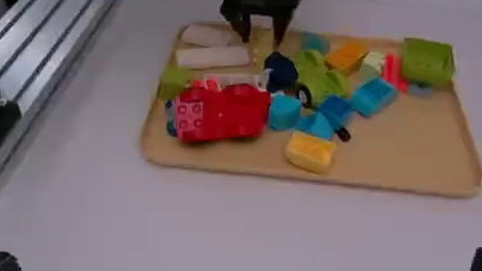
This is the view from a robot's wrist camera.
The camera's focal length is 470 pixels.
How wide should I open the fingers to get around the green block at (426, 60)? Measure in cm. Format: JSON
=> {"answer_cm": 6.4}
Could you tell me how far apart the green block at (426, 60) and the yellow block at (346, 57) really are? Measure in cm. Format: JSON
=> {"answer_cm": 10.1}
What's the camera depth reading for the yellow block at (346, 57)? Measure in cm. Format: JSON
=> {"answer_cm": 62.3}
